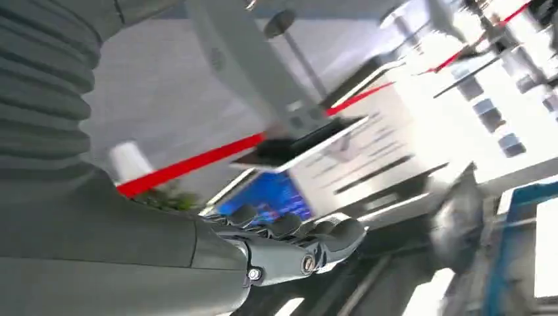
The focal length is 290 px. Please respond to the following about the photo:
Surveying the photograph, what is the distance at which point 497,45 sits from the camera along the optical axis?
52.71 inches
